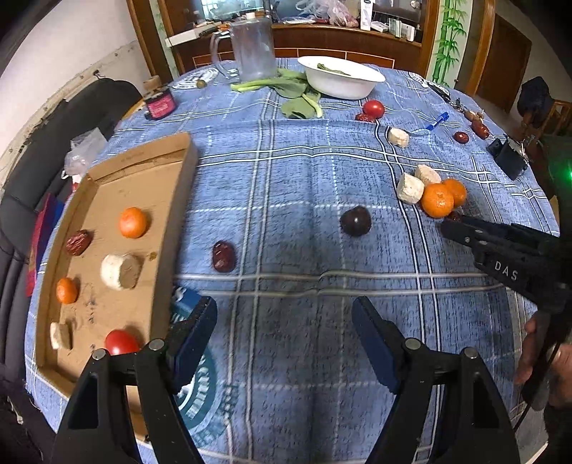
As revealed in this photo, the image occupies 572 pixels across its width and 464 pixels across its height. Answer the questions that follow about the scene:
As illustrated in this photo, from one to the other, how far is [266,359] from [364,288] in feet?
0.303

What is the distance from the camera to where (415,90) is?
1.126 ft

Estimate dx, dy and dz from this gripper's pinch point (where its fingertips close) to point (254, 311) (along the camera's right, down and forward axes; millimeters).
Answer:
(-23, 19, 28)

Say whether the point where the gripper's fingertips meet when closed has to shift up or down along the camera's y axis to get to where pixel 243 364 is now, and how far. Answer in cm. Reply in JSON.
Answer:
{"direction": "down", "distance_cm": 5.5}

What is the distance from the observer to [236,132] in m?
0.264

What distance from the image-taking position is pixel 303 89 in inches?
11.84

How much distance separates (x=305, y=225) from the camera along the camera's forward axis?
0.192m

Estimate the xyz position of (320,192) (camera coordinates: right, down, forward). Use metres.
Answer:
(0.034, -0.046, 0.209)

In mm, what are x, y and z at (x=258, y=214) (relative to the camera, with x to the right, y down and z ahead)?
(-25, -24, 202)

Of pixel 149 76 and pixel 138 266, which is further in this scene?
pixel 149 76

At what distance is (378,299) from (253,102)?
341 millimetres

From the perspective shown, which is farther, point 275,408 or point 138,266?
point 138,266

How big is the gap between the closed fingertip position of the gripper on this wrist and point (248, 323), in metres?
0.045

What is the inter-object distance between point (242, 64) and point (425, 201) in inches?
15.49

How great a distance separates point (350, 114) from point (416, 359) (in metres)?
0.326

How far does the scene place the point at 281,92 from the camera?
320mm

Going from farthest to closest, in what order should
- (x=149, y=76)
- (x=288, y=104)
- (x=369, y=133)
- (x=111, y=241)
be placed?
(x=149, y=76) → (x=288, y=104) → (x=369, y=133) → (x=111, y=241)

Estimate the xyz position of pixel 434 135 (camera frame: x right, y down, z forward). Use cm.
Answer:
(21.9, -15.4, 24.1)

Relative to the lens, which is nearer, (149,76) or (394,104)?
(394,104)

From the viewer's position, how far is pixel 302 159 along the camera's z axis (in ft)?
0.765

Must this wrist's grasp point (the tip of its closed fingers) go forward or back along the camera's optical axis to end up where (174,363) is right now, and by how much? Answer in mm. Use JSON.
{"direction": "back", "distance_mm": 69}

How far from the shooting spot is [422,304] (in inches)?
5.96

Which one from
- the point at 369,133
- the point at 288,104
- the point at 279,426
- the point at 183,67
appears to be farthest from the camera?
the point at 183,67

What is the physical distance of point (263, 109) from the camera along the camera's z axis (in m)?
0.297

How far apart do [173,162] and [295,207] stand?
0.588 ft

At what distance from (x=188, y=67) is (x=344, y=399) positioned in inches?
55.81

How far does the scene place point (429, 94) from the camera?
33.7cm
